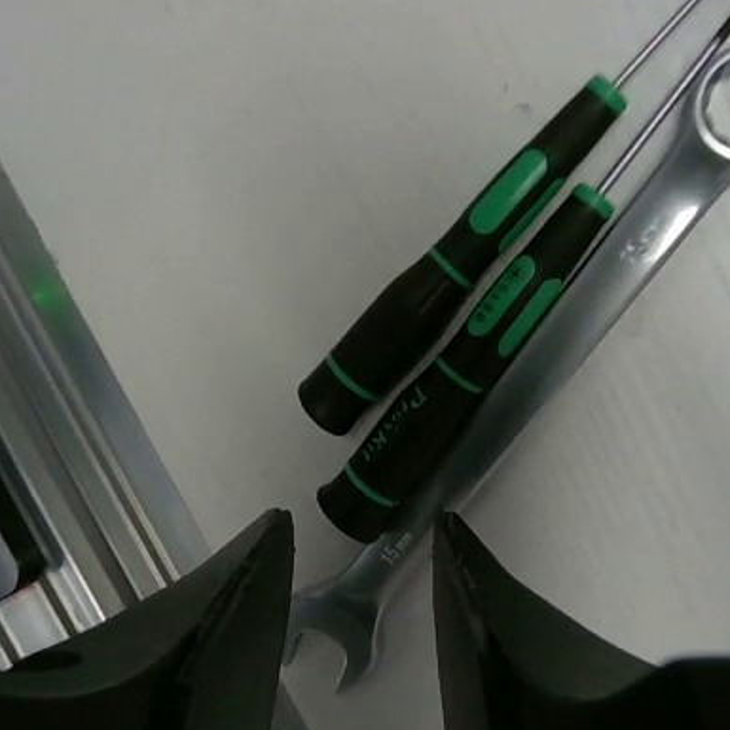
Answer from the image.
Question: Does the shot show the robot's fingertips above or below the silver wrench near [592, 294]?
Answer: In the shot, the robot's fingertips are below the silver wrench near [592, 294].

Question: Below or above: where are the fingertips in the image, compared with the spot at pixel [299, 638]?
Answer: The fingertips appear above the spot at pixel [299, 638] in the image.

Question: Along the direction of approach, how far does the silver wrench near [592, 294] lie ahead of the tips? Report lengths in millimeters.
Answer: That'd be 50 millimeters.

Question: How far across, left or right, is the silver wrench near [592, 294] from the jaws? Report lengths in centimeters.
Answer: Close to 5.0 centimeters right.

